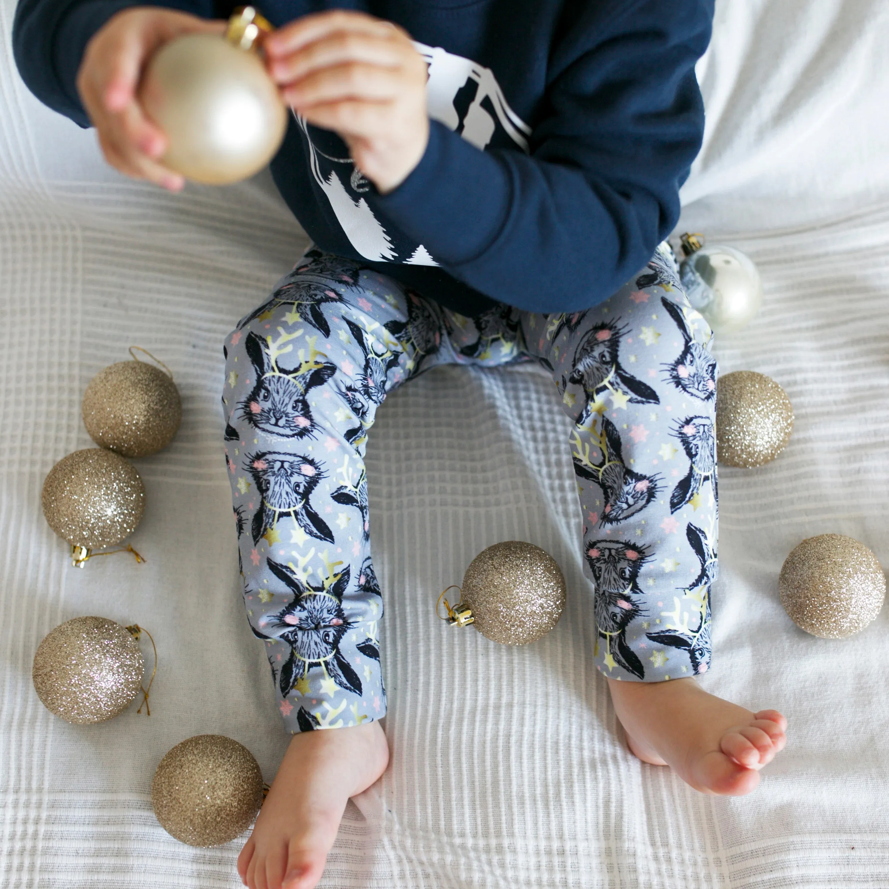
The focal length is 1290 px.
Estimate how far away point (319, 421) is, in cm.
70.0
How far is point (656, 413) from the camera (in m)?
0.685
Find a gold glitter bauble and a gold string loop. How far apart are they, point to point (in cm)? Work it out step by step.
Gold glitter bauble: pixel (88, 669), depth ≈ 69.0 cm
Gold string loop: pixel (145, 691), depth ≈ 72.6 cm
Gap in the image plane ≈ 2.9 cm
Depth gap = 72.6 − 69.0 = 3.6 cm
Straight-line distance = √(gap in the image plane² + depth gap²) = √(2.9² + 3.6²) = 4.6 cm
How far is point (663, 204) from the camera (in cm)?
66.7
